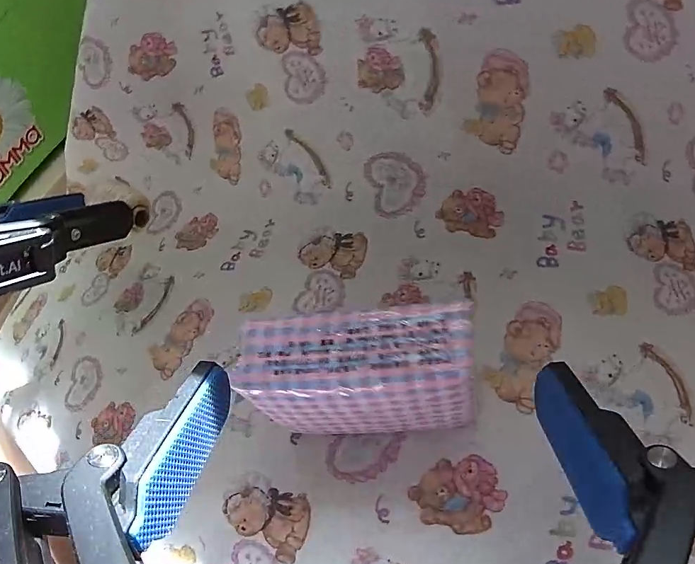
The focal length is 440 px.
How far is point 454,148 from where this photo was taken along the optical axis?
19.7 centimetres

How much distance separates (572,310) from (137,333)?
0.733 ft

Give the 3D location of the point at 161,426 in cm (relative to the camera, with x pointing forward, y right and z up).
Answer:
(8.5, -4.1, -3.2)

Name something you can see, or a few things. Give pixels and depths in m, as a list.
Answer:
- packet [359, 373]: 0.115 m
- board [526, 90]: 0.165 m

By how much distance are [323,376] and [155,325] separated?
0.149m

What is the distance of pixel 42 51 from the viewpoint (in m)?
0.332

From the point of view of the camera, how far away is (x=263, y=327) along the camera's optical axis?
131 mm

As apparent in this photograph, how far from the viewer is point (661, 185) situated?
16.4cm

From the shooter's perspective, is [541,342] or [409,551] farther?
[541,342]

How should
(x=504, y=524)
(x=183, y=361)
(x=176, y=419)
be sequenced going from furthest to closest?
(x=183, y=361) > (x=504, y=524) > (x=176, y=419)

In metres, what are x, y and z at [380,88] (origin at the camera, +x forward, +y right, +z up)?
(0.193, 0.015, 0.092)

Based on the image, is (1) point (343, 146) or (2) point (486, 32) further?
(1) point (343, 146)

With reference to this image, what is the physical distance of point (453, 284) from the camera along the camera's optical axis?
7.44 inches

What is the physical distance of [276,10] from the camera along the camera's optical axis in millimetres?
182

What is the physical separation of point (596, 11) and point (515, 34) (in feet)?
0.123

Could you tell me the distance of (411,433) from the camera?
156 mm

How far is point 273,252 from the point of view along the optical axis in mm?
236

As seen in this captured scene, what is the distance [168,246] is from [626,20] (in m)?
0.282
